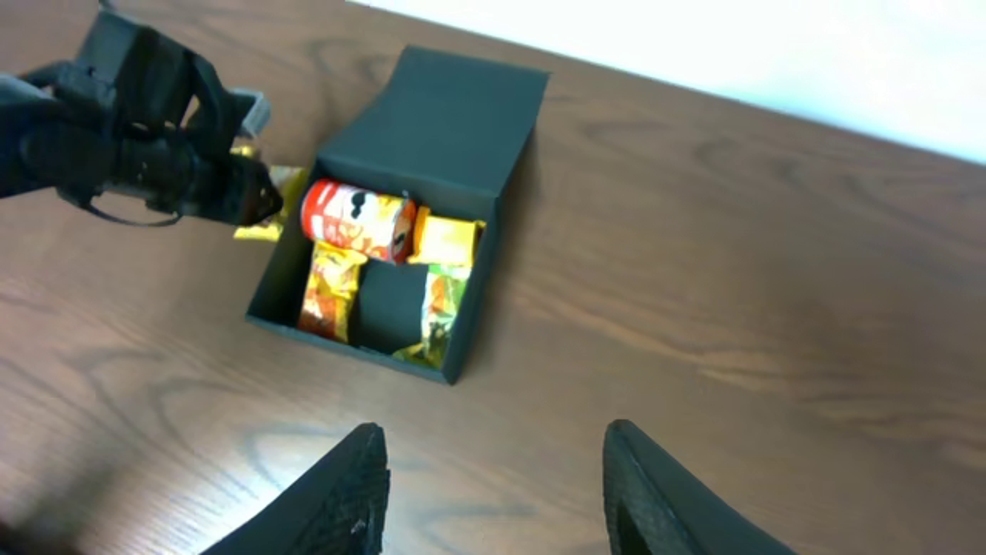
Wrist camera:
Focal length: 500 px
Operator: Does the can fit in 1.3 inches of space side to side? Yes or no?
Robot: No
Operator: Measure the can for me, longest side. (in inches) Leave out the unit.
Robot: 4.5
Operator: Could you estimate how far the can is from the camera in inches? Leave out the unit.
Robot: 19.7
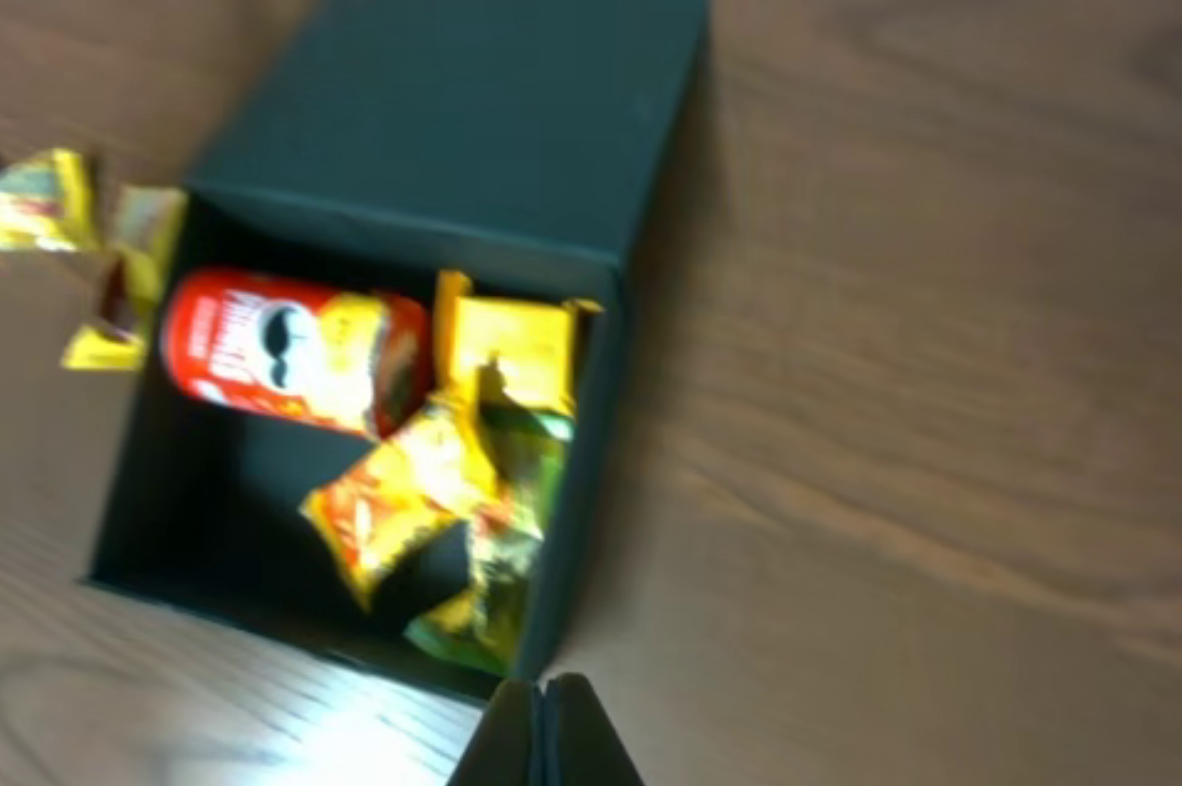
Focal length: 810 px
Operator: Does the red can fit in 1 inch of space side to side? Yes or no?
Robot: No
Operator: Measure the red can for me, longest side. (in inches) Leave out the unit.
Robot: 4.7
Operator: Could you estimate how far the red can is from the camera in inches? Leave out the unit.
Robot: 13.5
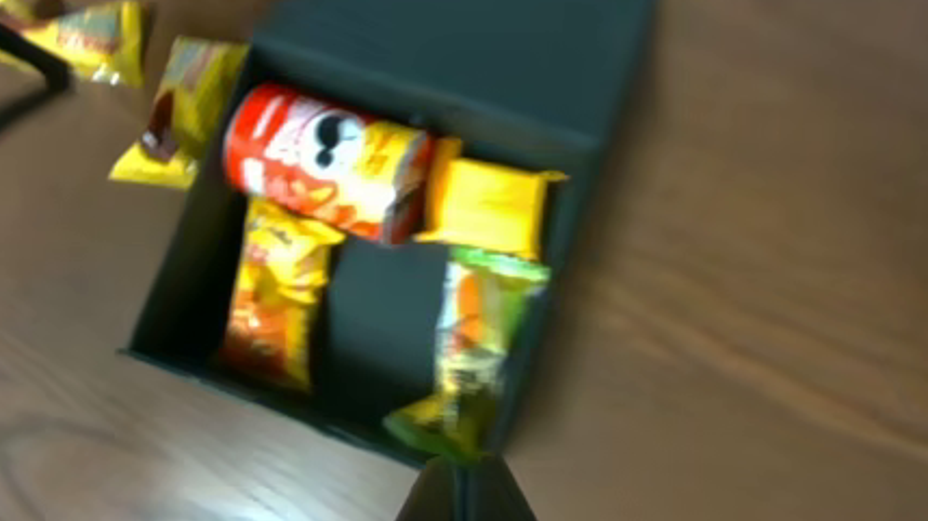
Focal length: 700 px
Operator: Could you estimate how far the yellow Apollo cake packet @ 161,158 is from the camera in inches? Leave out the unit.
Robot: 17.0
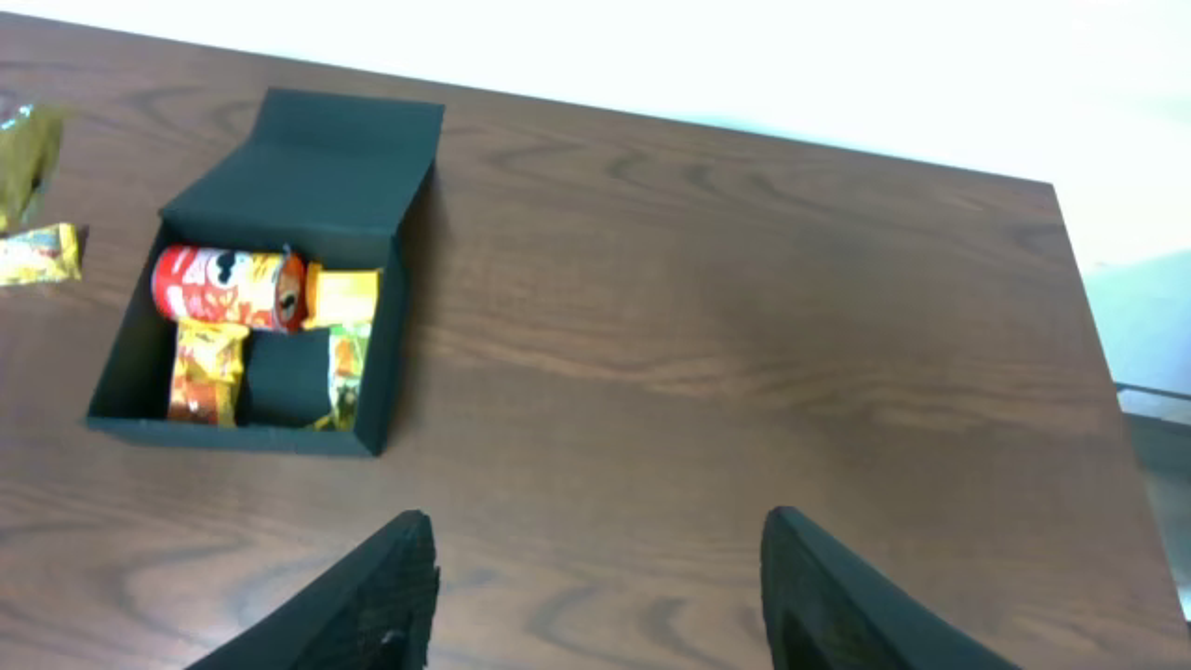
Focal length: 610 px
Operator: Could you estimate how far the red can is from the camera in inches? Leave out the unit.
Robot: 19.7
